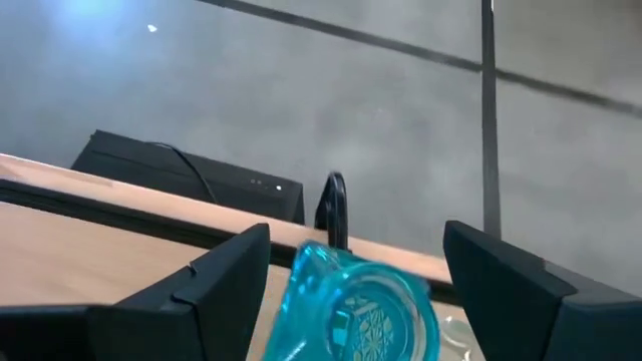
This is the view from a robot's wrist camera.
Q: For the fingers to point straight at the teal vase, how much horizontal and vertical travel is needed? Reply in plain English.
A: Just 0.1 cm to the left and 2.7 cm down.
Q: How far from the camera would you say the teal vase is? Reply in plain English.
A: 11.2 cm.
